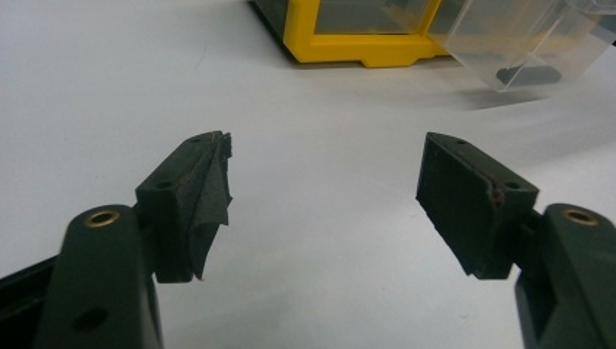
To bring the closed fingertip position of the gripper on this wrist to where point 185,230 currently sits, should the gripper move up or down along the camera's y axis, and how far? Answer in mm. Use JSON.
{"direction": "down", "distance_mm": 18}

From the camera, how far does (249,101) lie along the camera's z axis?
219 mm

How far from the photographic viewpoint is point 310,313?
13.0 centimetres

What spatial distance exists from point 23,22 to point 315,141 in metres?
0.234

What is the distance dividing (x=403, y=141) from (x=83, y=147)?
7.62 inches

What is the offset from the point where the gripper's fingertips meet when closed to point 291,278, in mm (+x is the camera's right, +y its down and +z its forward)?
(-12, 50, 31)

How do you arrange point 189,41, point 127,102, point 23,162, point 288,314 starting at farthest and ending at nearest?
point 189,41 > point 127,102 > point 23,162 > point 288,314

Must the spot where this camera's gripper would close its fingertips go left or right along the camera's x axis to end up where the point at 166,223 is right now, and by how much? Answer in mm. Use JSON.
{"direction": "left", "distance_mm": 38}

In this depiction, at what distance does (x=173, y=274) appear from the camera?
0.079 meters

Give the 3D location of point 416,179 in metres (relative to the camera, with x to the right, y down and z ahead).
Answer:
(0.068, 0.003, 0.198)

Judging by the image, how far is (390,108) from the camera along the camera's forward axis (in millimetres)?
250

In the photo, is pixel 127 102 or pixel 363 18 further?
pixel 363 18

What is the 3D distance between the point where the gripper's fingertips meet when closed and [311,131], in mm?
106

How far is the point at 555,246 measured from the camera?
0.064 metres

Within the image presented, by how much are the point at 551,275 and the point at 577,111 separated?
34.5 centimetres

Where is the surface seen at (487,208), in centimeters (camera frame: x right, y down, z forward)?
(4.5, 0.8, 7.9)

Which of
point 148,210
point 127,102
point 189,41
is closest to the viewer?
point 148,210

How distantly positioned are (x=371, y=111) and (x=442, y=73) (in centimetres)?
12.3

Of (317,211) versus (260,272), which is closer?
(260,272)

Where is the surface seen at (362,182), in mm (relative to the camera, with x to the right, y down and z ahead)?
(32, 4, 187)

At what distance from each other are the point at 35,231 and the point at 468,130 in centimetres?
27.5

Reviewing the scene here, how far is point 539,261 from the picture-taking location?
0.070 meters

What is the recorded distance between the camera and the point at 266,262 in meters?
0.141

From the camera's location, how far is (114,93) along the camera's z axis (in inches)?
7.75

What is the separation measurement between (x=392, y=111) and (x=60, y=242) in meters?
0.220

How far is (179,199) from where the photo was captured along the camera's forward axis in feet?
0.243

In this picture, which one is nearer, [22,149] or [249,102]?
[22,149]
